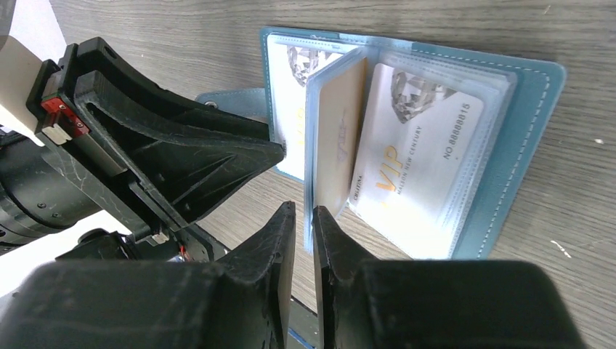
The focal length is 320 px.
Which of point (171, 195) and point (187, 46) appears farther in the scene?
point (187, 46)

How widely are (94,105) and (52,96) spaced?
0.60 inches

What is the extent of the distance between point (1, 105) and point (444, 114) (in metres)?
0.169

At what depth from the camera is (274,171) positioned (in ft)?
0.829

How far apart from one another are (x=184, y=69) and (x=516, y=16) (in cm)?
25.9

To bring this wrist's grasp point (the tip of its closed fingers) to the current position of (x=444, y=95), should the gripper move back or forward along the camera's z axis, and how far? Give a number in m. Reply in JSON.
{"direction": "back", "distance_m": 0.033}

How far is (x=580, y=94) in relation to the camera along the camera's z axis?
11.2 centimetres

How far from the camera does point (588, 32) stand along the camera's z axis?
0.105 meters

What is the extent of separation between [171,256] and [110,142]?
36.7 cm

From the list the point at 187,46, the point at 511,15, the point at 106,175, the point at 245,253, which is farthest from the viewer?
the point at 187,46

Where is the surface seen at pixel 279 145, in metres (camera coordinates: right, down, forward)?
(-0.021, -0.020, 0.213)

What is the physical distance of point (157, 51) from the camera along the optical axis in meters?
0.303

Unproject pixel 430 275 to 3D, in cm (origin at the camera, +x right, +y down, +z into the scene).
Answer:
(1.3, 1.1, 3.4)

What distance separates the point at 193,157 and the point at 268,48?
0.080m

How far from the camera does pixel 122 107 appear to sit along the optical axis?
0.144 metres

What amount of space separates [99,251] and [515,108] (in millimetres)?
460

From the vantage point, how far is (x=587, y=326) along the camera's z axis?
0.144 m

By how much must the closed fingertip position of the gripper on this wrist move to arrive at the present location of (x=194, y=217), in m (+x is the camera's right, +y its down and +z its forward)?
(-0.071, 0.009, 0.050)

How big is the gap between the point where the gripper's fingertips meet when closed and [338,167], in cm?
2.7

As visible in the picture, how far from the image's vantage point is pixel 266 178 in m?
0.270

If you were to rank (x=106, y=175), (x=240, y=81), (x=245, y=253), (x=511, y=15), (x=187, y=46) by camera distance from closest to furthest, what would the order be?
1. (x=245, y=253)
2. (x=511, y=15)
3. (x=106, y=175)
4. (x=240, y=81)
5. (x=187, y=46)

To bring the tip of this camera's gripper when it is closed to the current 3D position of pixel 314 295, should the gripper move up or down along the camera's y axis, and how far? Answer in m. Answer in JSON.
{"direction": "down", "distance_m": 0.098}

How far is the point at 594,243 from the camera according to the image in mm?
129

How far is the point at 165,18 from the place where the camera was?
10.64 inches

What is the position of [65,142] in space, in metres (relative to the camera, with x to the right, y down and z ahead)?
(-0.106, -0.015, 0.135)

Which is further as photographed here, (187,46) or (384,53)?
(187,46)

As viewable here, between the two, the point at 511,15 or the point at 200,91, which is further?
the point at 200,91
